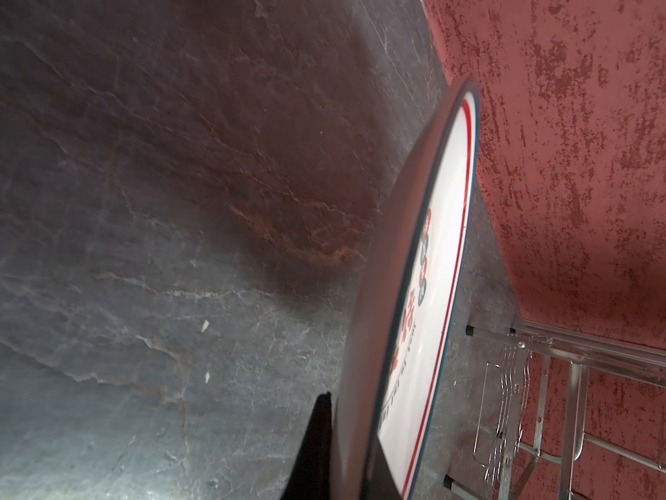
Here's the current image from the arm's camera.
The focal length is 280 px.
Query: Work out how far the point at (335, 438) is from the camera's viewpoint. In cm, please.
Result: Looks like 6.6 cm.
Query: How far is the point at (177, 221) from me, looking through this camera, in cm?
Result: 15.2 cm, roughly.
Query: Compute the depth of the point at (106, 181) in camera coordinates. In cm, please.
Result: Depth: 13.0 cm.
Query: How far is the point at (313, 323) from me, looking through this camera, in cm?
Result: 22.4 cm or so.
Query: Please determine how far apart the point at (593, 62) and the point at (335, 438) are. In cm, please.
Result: Roughly 43.4 cm.
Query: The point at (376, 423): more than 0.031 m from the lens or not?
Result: Yes
